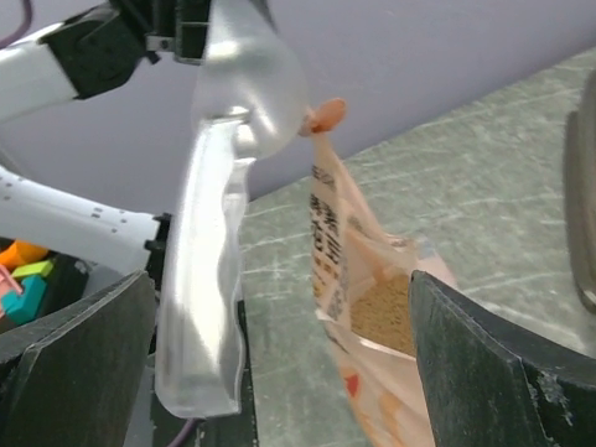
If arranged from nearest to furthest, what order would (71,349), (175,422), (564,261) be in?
(71,349)
(564,261)
(175,422)

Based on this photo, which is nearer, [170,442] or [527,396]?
[527,396]

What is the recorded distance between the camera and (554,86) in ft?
2.419

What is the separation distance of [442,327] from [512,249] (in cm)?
46.5

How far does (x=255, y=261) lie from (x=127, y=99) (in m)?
0.326

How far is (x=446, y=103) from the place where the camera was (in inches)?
33.01

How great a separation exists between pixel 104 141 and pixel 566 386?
0.815m

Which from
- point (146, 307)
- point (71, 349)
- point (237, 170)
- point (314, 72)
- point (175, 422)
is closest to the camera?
point (71, 349)

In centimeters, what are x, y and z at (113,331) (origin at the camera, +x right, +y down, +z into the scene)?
(-4.4, 2.5, 11.5)

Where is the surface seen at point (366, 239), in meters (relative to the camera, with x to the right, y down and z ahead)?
(0.040, 0.009, 0.283)

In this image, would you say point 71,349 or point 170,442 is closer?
point 71,349

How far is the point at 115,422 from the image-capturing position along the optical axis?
0.116 metres

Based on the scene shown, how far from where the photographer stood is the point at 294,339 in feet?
1.836

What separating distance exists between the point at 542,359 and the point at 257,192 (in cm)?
80.5

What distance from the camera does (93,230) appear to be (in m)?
0.513

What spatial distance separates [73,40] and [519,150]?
0.550 metres

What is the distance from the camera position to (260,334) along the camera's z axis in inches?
23.09

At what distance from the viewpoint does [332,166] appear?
0.967 ft

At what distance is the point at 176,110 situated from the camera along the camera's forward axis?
776 millimetres

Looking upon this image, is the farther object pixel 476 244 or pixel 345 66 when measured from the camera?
pixel 345 66

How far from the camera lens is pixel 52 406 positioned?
88 mm

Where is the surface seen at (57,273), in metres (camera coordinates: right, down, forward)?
(-0.384, 0.079, 0.773)

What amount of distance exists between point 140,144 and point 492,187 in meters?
0.543
